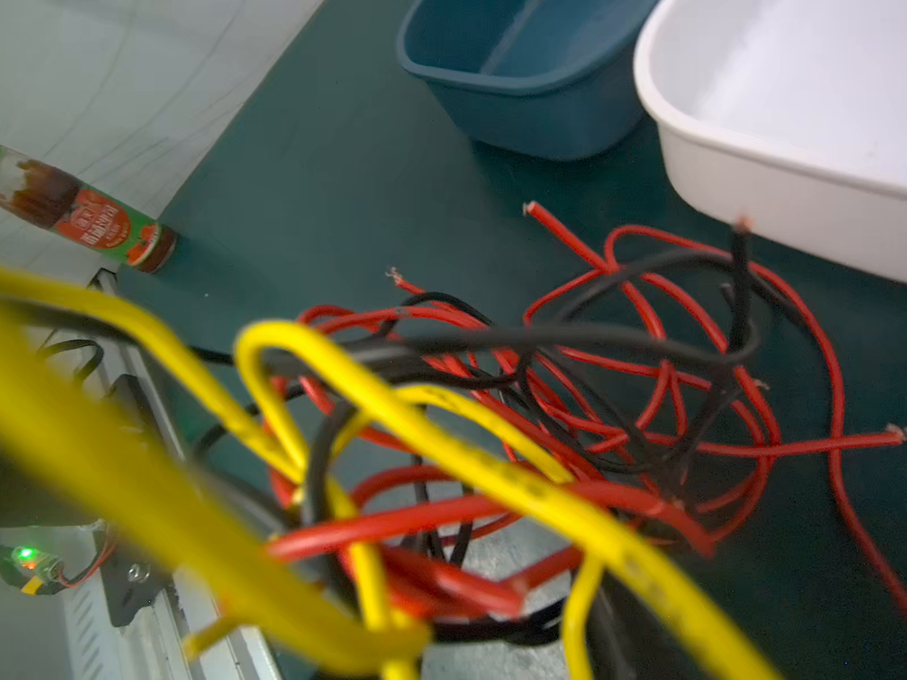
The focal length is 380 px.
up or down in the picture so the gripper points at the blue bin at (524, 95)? Up
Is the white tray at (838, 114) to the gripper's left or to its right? Right
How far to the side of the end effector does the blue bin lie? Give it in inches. Right 0.6 in
